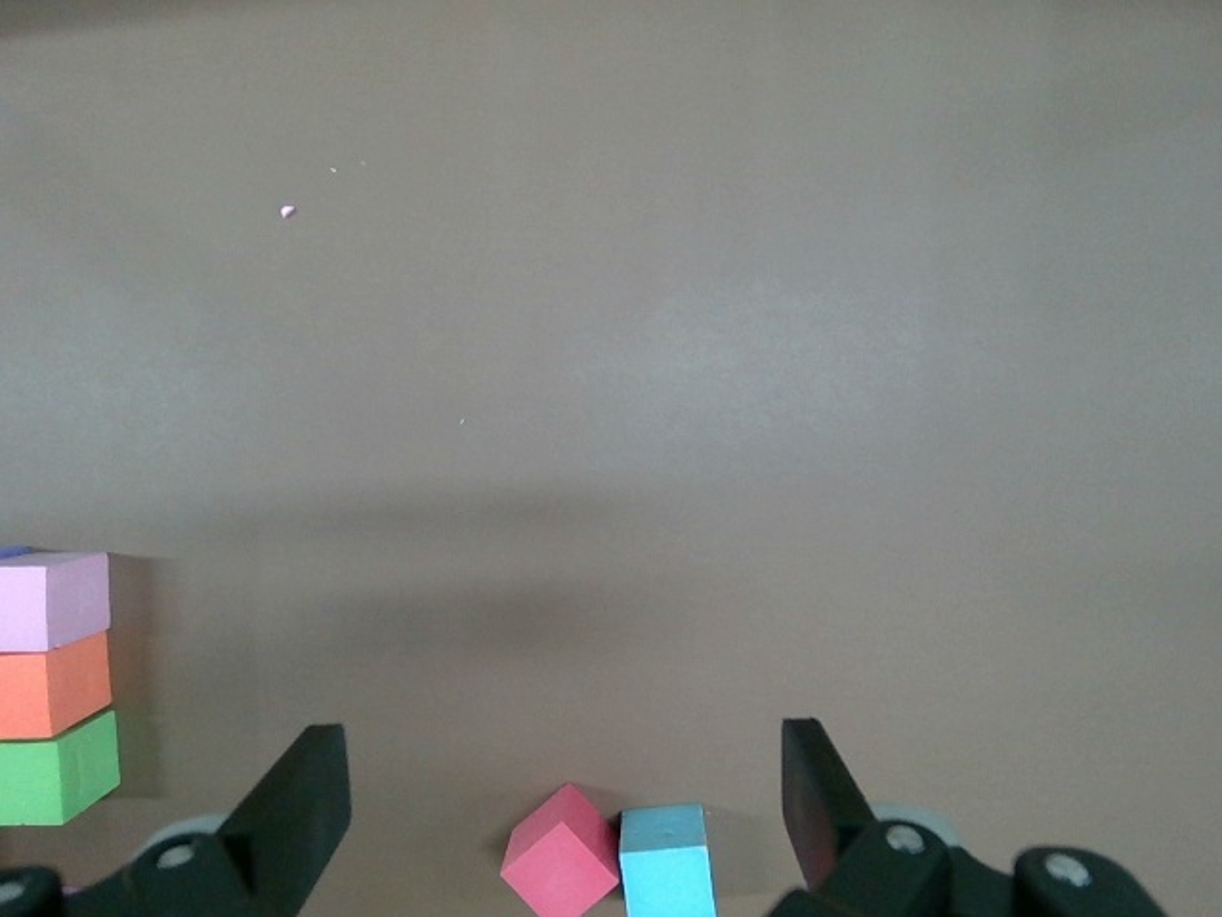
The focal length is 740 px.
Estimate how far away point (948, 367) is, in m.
0.53
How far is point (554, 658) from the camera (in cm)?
55.5
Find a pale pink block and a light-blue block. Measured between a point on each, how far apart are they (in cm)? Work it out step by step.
Pale pink block: at (52, 593), depth ≈ 51.1 cm
Light-blue block: at (663, 841), depth ≈ 52.0 cm
Difference across the image ≈ 46.3 cm
Depth difference = 52.0 - 51.1 = 0.9 cm
Total distance = √(difference across the image² + depth difference²) = √(46.3² + 0.9²) = 46.3 cm
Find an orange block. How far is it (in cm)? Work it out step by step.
Location: (52, 688)
Edges: (50, 652), (57, 734)
Size in the image = √((57 - 50)² + (734 - 652)²) = 82 px
Physical size ≈ 5.8 cm
Distance from the camera = focal length · physical size / size in the image = 740 · 5.8 / 82 = 52.3 cm
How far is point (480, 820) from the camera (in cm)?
56.4
